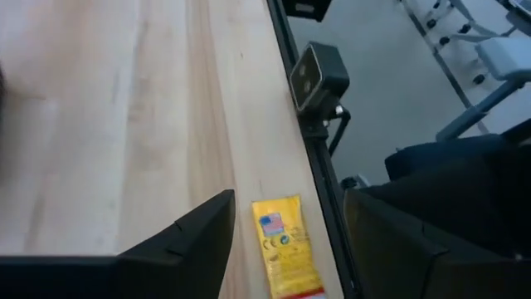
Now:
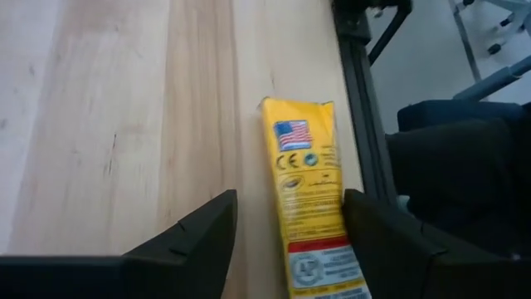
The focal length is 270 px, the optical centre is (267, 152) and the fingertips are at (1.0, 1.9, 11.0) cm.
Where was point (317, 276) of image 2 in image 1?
out of view
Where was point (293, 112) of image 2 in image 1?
[270, 208]
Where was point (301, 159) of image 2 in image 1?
[278, 240]
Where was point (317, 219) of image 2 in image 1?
[293, 280]
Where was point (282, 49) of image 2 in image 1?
[264, 159]
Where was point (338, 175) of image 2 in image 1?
[305, 247]
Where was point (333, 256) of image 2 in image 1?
out of view
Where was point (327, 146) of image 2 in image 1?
[295, 228]
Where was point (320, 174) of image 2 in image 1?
[291, 249]
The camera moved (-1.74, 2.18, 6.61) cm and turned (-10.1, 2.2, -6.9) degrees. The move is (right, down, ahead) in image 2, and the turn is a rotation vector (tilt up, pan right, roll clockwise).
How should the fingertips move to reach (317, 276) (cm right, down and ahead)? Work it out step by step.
Same point in image 1: out of view, so can't triangulate
Depth by eye: about 9.3 cm
Right of the camera = (x - centre x) * depth / focal length = (317 - 267) * 9.3 / 270 = 1.7 cm
Down from the camera = (y - centre y) * depth / focal length = (276 - 152) * 9.3 / 270 = 4.3 cm
Offset = (right, down, depth) - fingertips = (1.7, 4.3, 9.3) - (1.0, 1.9, 11.0) = (0.7, 2.4, -1.7) cm
Between the fingers? maybe
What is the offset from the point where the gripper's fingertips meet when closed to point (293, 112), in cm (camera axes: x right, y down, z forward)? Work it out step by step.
Same point in image 1: (270, 208)
Lens distortion: small
With the camera's turn undone = (270, 208) rotated by (10.1, -2.2, 6.9) degrees = (256, 159)
Shift in y = 159 - 112 = 47 px
Pixels from centre = 159 - 152 = 7 px
Depth = (focal length * move down - pixels from centre * move ahead) / shift = (270 * 2.18 - 7 * 6.61) / 47 = (588.6 - 46.27) / 47 = 542.33 / 47 = 11.5 cm
Right of the camera = (x - centre x) * depth / focal length = (293 - 267) * 11.5 / 270 = 1.1 cm
Down from the camera = (y - centre y) * depth / focal length = (112 - 152) * 11.5 / 270 = -1.7 cm
Offset = (right, down, depth) - fingertips = (1.1, -1.7, 11.5) - (1.0, 1.9, 11.0) = (0.1, -3.6, 0.5) cm
Between the fingers? no
